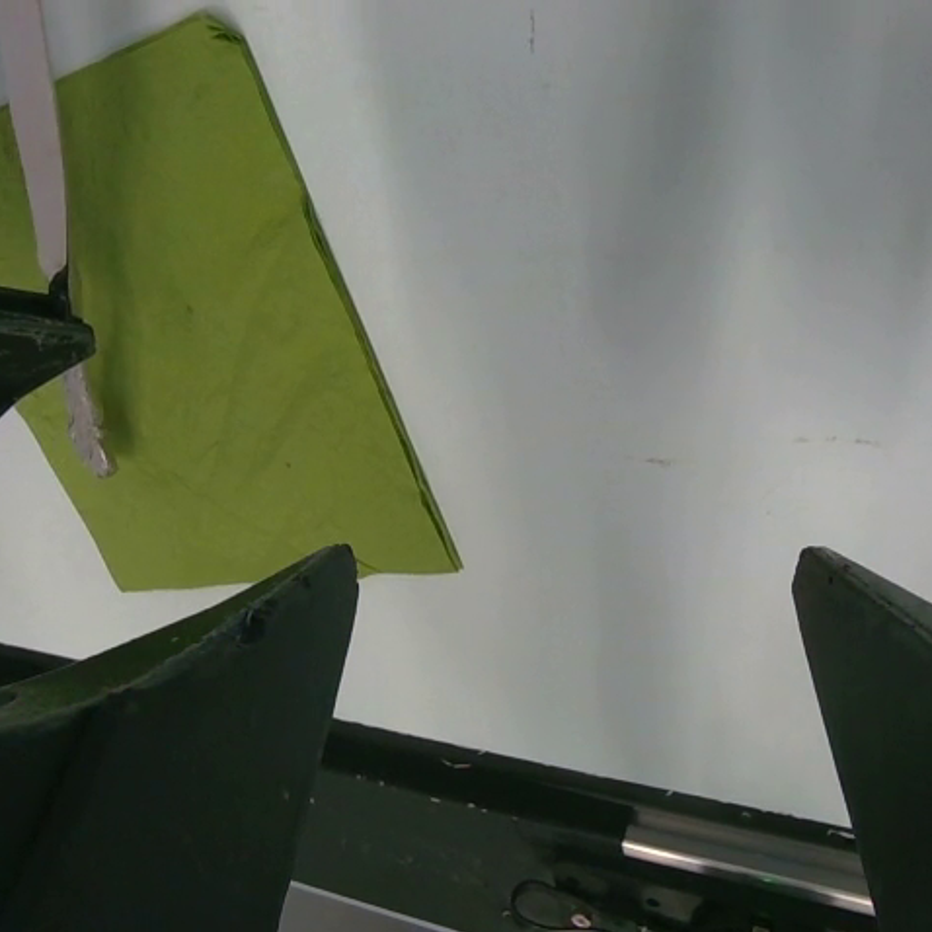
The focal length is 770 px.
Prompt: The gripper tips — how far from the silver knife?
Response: 0.250 meters in a straight line.

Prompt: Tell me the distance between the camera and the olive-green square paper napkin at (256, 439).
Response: Roughly 0.295 meters from the viewpoint.

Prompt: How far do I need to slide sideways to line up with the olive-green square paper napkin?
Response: 0.125 meters to the left, roughly.

